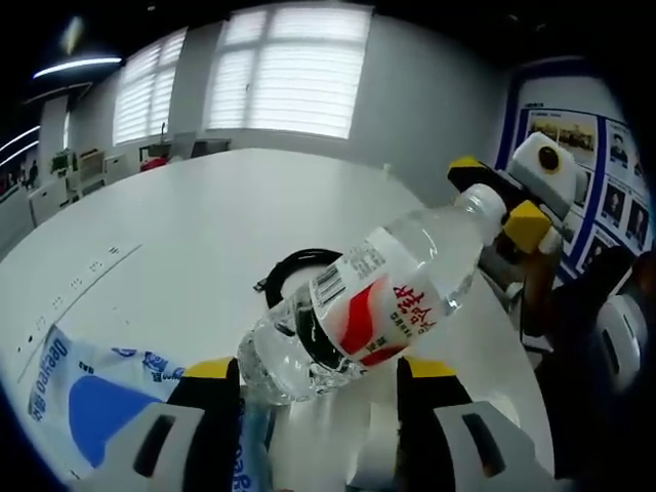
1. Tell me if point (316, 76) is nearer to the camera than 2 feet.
No
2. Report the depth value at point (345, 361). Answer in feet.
Roughly 0.3 feet
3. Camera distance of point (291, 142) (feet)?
Roughly 6.4 feet
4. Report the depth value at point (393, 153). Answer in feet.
Roughly 6.0 feet
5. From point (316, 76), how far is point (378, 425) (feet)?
Roughly 8.0 feet
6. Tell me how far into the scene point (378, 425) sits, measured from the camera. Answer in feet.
Roughly 0.4 feet
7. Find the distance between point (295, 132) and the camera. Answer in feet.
Roughly 6.2 feet
